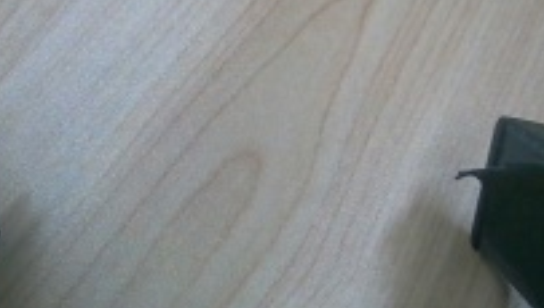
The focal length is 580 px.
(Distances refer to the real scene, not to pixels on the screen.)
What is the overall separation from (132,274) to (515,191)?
6.0 cm

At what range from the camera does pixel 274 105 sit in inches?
4.44

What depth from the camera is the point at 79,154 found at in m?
0.103

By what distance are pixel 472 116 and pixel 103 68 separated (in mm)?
72

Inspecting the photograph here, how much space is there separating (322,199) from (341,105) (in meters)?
0.020

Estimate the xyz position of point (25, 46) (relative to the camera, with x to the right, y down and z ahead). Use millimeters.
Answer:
(-49, -21, 111)

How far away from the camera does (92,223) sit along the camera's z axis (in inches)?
3.86

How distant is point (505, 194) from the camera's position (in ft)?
0.288

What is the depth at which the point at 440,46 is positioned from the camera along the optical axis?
0.124 meters

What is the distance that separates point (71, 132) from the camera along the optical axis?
0.104 metres

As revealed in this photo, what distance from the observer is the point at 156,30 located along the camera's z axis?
0.116 metres

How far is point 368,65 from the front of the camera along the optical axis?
0.119 metres

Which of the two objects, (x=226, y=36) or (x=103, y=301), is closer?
(x=103, y=301)

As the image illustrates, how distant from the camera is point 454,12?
12.8cm

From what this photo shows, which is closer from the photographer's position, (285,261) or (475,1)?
(285,261)

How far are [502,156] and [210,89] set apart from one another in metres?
0.052

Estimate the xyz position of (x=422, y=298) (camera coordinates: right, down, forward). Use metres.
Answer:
(0.025, 0.024, 0.102)

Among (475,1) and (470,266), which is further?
(475,1)

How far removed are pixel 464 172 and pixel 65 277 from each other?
0.073 m

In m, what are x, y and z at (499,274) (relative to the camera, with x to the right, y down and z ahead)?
(0.038, 0.021, 0.105)

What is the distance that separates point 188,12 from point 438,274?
6.9cm
